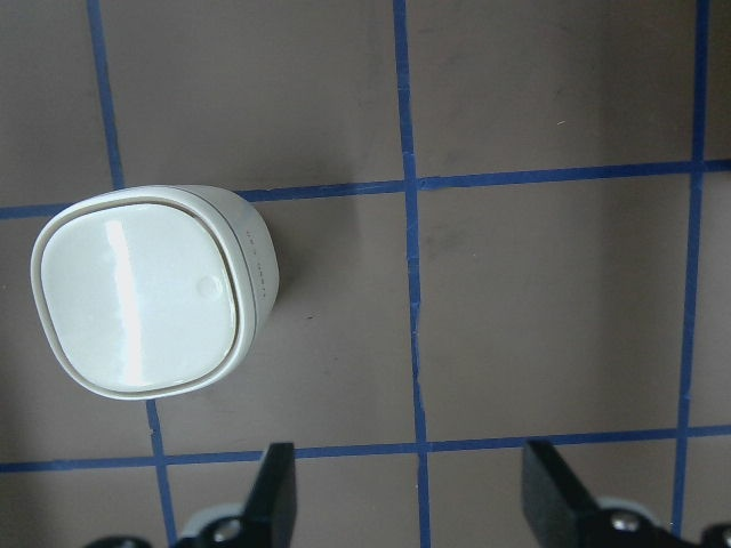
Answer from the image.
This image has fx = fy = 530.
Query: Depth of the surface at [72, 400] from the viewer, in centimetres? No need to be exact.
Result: 48 cm.
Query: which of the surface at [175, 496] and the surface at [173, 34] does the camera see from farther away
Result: The surface at [175, 496].
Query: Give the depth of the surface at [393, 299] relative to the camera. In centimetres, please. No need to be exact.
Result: 46 cm.
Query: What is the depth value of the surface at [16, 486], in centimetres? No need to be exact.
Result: 50 cm.
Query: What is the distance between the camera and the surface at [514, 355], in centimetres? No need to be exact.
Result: 47 cm.
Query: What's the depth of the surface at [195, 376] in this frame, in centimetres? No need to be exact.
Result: 33 cm.
